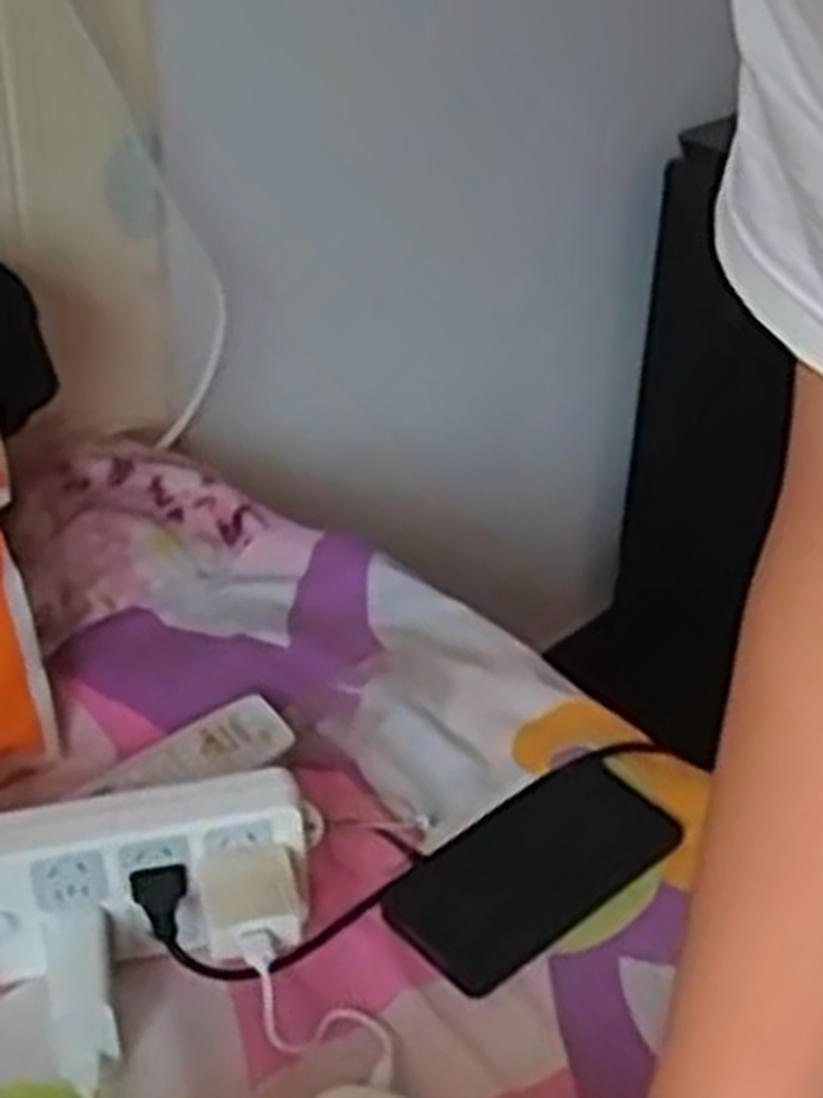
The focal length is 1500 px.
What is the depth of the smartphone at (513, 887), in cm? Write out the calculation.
Opposite edges: (407, 943), (663, 752)
Physical size parallel to the image plane ≈ 17.6 cm
Size in pixels = sqrt((663 - 407)^2 + (943 - 752)^2) = 319 px
Depth = focal length * physical size / size in pixels = 1500 * 17.6 / 319 = 82.8 cm
